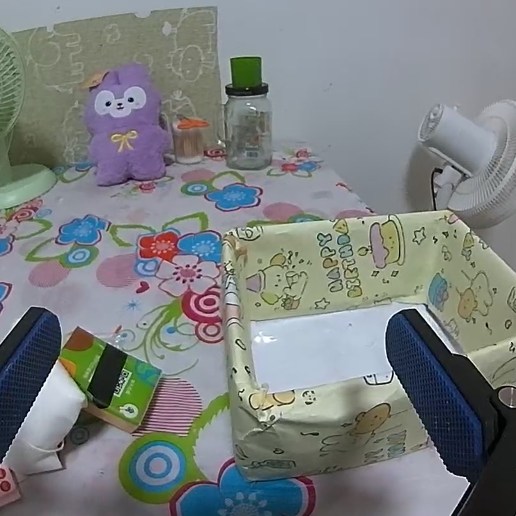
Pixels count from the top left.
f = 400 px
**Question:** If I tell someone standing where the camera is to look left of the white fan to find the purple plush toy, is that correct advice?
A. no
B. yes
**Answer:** B

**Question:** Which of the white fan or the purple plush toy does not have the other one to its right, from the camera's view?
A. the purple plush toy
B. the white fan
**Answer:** B

